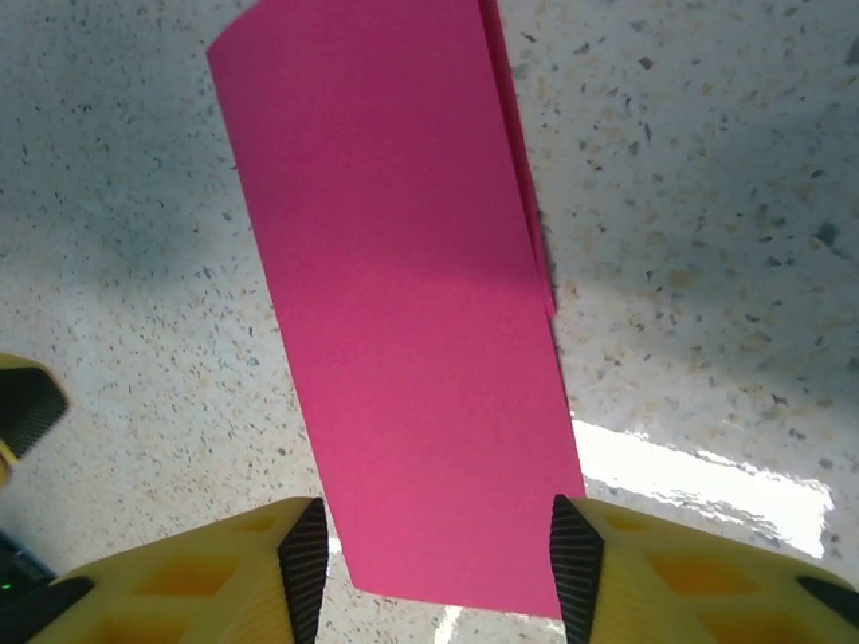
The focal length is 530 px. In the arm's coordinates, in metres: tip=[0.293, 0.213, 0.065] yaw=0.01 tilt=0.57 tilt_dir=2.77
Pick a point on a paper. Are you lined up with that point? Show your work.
Paper: pixel (400, 240)
Where the gripper would land: (545, 411)
Gap right in the image ≈ -0.044 m
Gap up in the image ≈ 0.043 m
Image right, in the arm's axes = (cos(yaw), sin(yaw)) = (cos(0.01), sin(0.01)) = (1.000, 0.010)
Image up, in the arm's axes = (-sin(yaw), cos(yaw)) = (-0.010, 1.000)
Move = gap right * image right + gap up * image up = -0.044 * (1.000, 0.010) + 0.043 * (-0.010, 1.000) = (-0.044, 0.043) m
Goal = tip + move = (0.293, 0.213) + (-0.044, 0.043) = (0.249, 0.256) m
Distance to move = sqrt((-0.044)^2 + 0.043^2) = 0.062 m
Lined up (within 0.02 m)? 0.062 >= 0.02, so no
